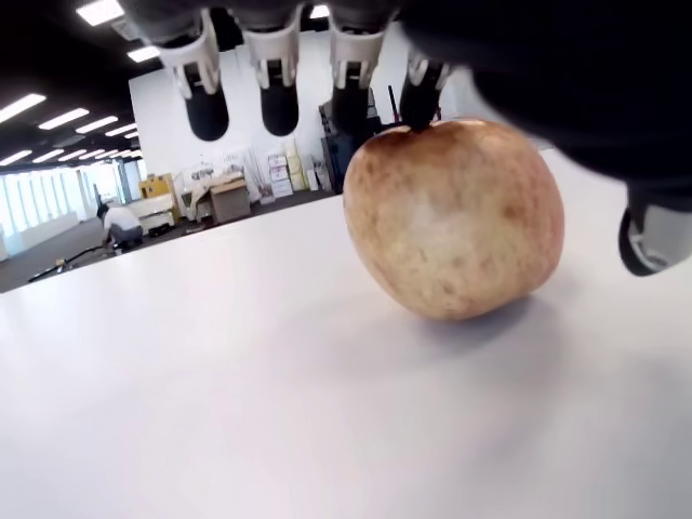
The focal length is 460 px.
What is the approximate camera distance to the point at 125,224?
19.100 feet
